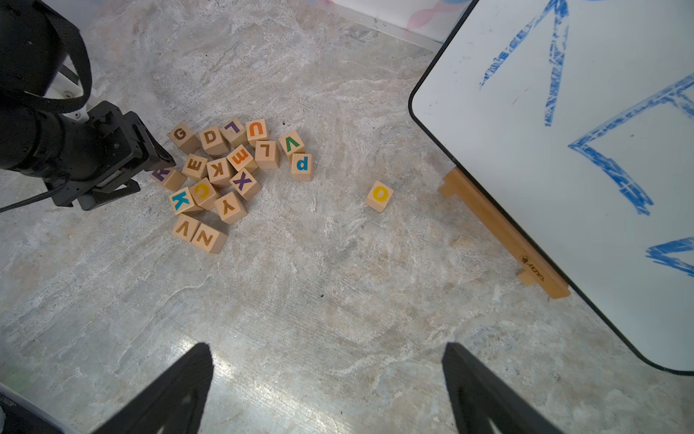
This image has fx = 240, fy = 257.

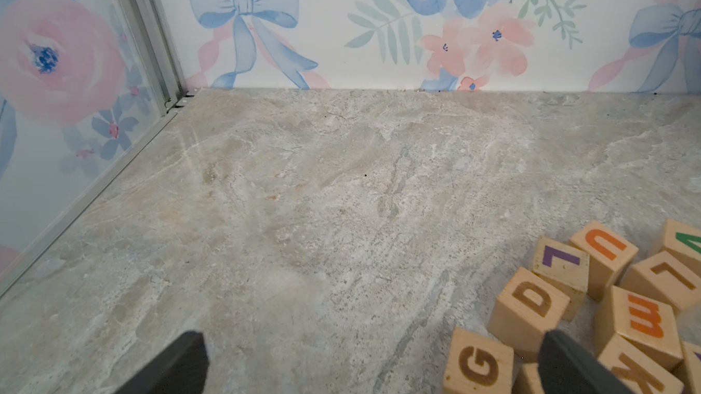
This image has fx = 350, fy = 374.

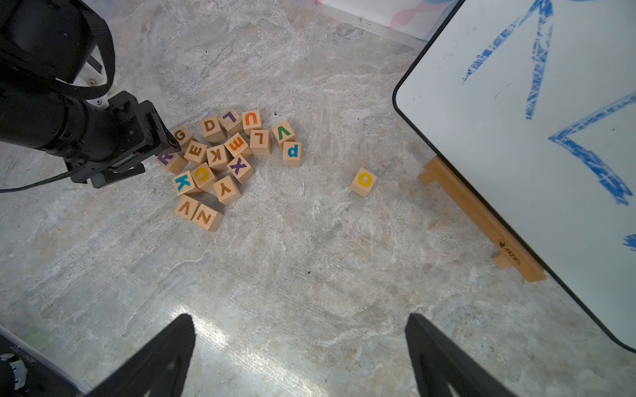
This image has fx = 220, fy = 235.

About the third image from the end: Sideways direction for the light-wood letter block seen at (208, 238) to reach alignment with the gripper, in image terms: right.
